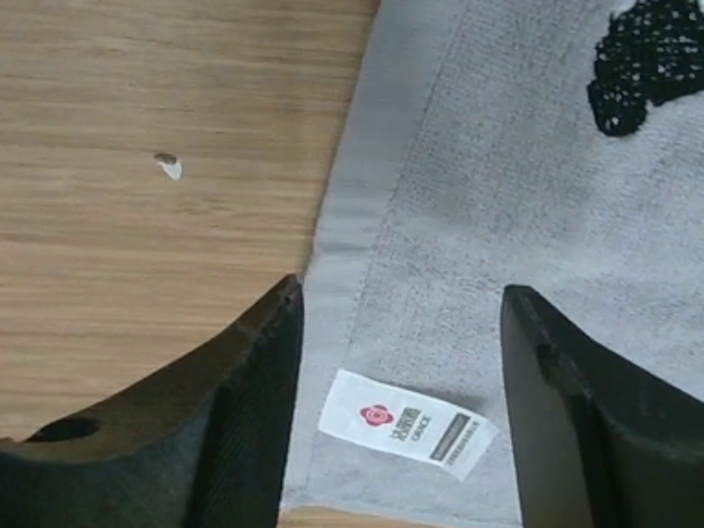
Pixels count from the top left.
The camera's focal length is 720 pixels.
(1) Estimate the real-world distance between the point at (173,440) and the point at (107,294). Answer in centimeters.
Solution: 12.9
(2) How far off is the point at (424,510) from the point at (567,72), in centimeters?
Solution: 17.3
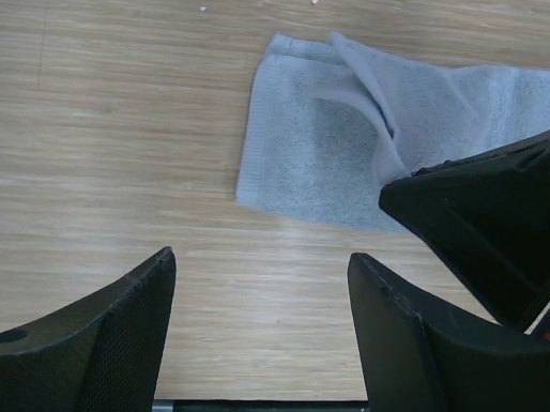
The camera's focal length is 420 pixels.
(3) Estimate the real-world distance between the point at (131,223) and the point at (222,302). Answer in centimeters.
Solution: 9.1
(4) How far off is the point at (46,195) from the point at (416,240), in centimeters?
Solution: 28.4
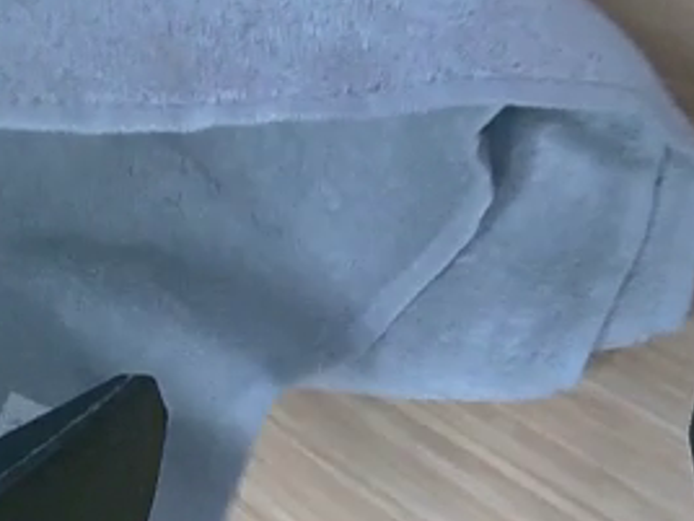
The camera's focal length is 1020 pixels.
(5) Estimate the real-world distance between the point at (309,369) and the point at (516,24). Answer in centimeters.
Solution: 11.5
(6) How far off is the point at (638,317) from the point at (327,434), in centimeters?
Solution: 11.8
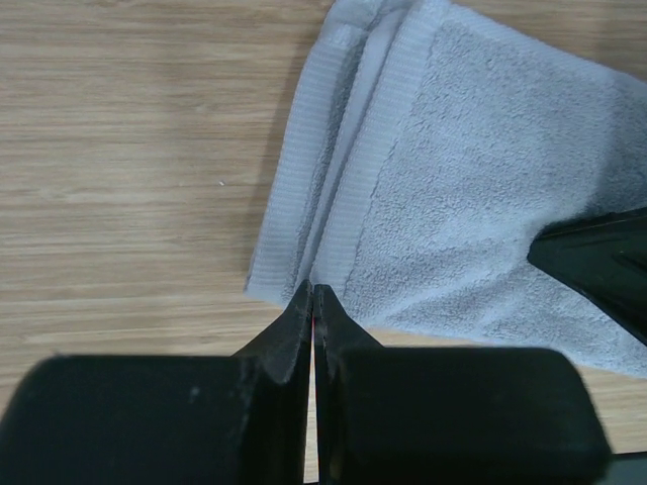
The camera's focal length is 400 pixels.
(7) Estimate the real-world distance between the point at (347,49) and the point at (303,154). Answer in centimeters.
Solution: 4.1
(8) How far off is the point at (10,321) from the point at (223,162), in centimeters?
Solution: 12.3
